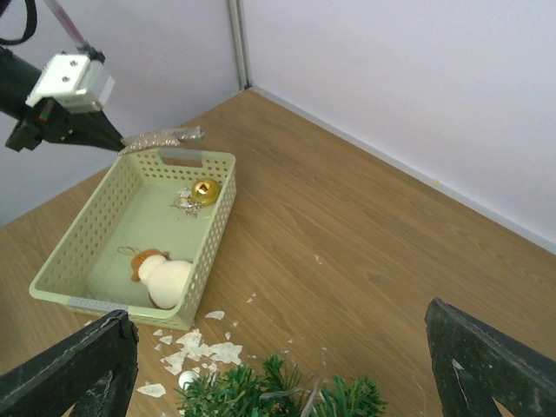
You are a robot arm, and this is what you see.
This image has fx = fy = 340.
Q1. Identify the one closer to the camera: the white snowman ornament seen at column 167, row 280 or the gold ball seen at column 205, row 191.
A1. The white snowman ornament

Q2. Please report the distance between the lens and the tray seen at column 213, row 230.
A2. About 19.9 inches

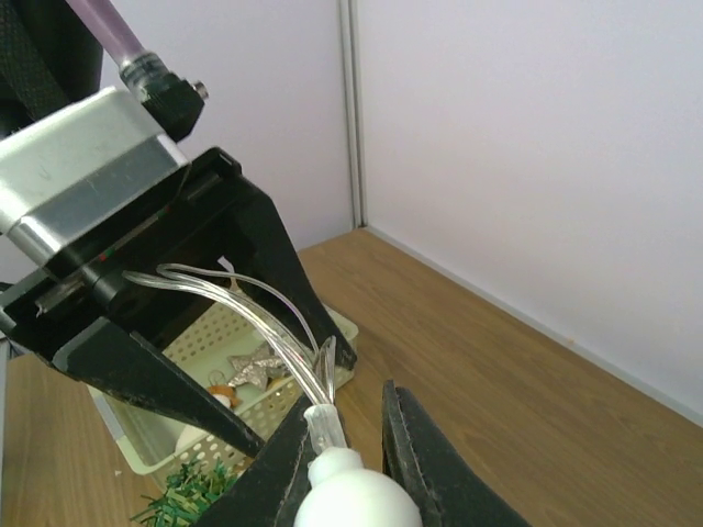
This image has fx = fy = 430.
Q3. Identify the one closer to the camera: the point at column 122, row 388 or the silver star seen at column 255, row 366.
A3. The point at column 122, row 388

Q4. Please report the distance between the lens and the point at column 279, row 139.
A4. About 33.5 inches

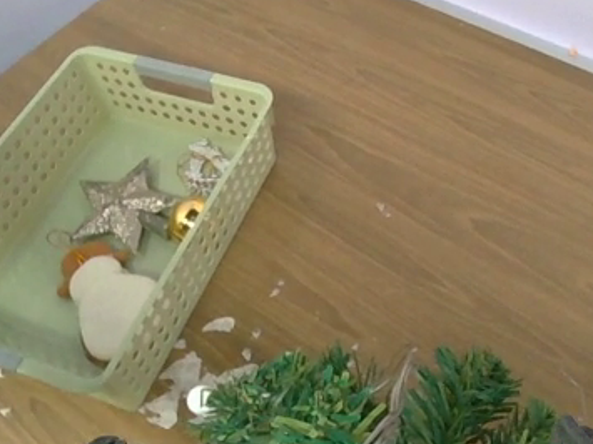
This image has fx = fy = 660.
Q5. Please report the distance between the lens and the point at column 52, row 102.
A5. About 24.2 inches

